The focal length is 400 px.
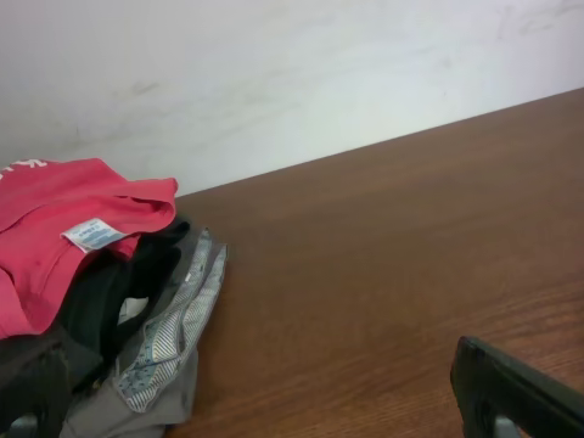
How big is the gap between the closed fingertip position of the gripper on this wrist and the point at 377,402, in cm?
20.1

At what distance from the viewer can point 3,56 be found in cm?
47.7

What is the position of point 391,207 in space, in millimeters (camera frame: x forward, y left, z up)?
(474, -115, 14)

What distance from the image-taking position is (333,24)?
1.840 feet

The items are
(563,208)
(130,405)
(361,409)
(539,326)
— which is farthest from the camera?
(563,208)

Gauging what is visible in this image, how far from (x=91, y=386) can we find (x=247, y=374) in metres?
0.112

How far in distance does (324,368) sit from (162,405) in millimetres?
117

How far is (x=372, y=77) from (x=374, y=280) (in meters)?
0.365

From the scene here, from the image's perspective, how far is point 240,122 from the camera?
590mm

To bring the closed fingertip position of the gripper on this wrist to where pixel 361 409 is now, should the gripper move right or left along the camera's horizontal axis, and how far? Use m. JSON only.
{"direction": "right", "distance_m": 0.053}

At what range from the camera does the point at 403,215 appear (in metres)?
0.454

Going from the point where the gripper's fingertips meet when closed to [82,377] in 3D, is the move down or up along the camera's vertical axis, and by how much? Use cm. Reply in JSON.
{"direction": "down", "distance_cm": 6.3}

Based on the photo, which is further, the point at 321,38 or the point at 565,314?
the point at 321,38

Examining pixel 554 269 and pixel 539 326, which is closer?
pixel 539 326

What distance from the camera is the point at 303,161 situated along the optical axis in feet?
2.105

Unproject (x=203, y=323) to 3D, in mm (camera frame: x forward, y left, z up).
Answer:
(335, 76, -89)

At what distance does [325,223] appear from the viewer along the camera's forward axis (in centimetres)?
46.9

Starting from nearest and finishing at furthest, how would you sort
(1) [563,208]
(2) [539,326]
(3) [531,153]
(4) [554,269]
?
(2) [539,326], (4) [554,269], (1) [563,208], (3) [531,153]

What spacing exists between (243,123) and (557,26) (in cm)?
51.6

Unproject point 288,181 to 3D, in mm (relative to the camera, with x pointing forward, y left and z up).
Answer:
(586, 6, 55)

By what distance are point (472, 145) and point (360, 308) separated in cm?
36.2

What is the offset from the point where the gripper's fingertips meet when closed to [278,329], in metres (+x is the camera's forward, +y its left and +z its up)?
(0.241, 0.005, -0.060)

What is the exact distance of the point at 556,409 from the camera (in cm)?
6.6

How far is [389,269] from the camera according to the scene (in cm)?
37.8

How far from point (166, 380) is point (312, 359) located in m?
0.108

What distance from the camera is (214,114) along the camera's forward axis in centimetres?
57.5

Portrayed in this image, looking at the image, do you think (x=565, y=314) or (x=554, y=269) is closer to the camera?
(x=565, y=314)
